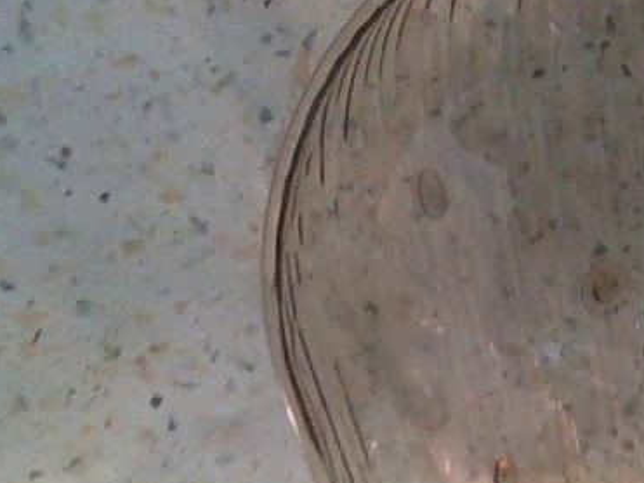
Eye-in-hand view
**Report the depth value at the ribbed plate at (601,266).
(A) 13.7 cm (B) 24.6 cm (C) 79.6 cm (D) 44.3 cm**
(A) 13.7 cm

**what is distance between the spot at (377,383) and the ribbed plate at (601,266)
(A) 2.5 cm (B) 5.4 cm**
(B) 5.4 cm

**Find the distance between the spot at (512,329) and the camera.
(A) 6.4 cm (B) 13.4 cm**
(B) 13.4 cm

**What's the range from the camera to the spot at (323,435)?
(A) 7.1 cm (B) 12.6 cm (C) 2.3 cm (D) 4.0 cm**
(B) 12.6 cm

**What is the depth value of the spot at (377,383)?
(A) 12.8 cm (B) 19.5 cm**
(A) 12.8 cm

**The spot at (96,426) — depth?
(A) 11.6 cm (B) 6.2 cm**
(A) 11.6 cm

